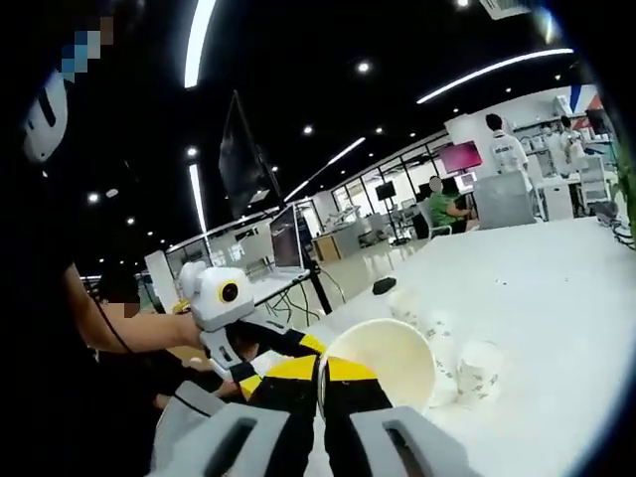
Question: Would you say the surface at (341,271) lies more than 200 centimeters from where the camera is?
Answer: Yes

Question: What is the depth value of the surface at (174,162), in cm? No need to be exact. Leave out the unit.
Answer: 240

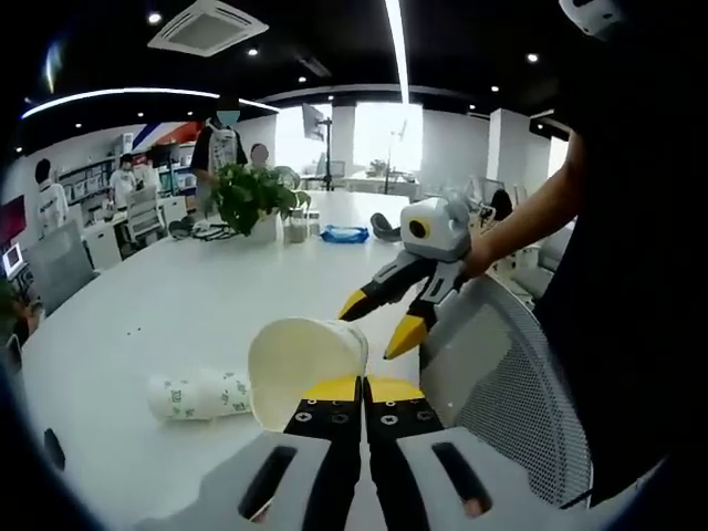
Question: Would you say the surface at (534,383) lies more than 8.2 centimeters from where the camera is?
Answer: Yes

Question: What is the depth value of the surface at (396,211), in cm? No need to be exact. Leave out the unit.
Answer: 138

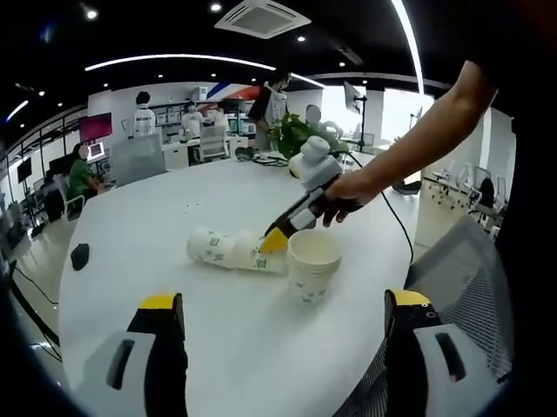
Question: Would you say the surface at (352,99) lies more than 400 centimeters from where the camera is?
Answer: No

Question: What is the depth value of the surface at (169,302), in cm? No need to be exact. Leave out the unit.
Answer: 8

